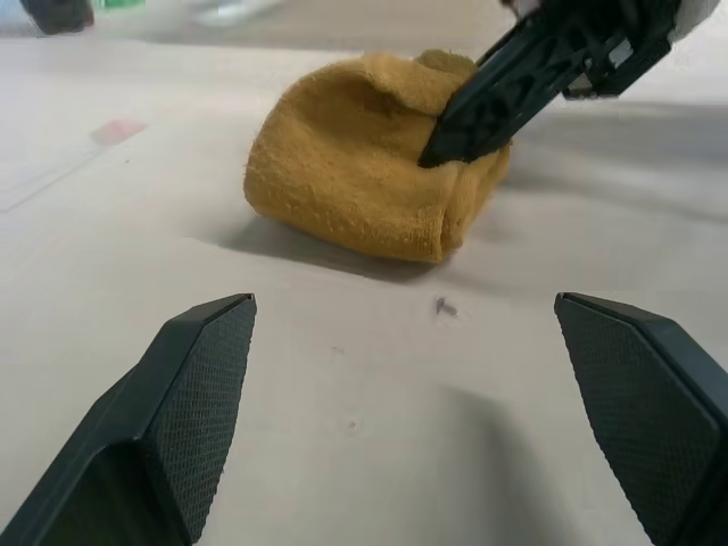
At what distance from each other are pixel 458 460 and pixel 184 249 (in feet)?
0.394

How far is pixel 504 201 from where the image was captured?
0.173 metres

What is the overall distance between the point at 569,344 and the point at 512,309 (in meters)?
0.038

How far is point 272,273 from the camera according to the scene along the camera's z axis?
0.152 meters

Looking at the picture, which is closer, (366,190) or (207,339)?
(207,339)

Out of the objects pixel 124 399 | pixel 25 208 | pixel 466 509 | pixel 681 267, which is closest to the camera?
pixel 124 399

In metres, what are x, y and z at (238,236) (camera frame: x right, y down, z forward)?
(-0.048, -0.015, 0.169)

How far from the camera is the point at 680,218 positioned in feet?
0.516

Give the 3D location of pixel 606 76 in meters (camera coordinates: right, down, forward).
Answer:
(0.093, -0.077, 0.171)

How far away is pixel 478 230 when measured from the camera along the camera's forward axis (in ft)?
0.529

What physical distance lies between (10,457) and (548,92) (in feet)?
0.651

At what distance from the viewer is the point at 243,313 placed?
0.097 metres

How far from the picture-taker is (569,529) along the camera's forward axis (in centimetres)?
8.9

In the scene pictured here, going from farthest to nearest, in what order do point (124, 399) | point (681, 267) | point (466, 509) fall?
point (681, 267), point (466, 509), point (124, 399)

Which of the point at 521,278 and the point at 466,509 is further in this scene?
the point at 521,278

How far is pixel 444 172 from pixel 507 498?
0.103m

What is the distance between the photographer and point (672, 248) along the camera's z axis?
5.77 inches

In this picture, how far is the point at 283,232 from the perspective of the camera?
0.169m

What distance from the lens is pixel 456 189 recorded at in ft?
0.501

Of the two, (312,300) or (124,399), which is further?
(312,300)

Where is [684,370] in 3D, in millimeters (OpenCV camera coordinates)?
(46, 14, 64)

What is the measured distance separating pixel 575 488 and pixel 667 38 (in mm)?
164

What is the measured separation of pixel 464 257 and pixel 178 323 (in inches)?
3.96
